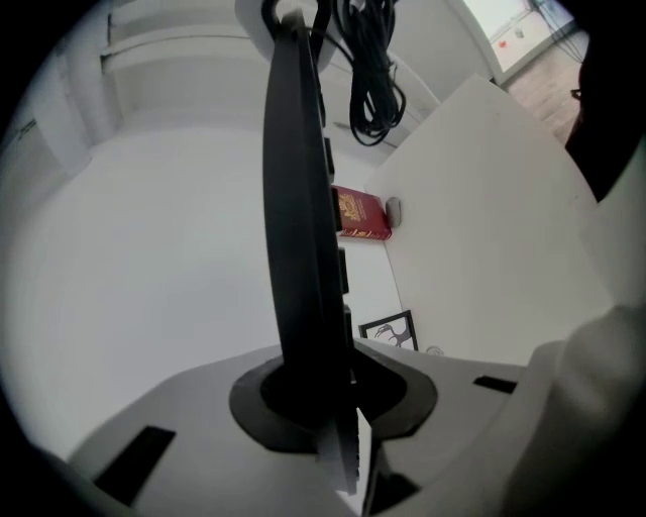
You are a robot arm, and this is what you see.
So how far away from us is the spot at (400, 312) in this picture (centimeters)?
48.6cm
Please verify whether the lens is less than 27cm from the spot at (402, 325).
Nope
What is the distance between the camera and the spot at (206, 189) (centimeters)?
33.3cm
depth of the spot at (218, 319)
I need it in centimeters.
26.4cm
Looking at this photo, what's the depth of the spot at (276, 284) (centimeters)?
6.1cm
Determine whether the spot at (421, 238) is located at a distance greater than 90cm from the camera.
Nope
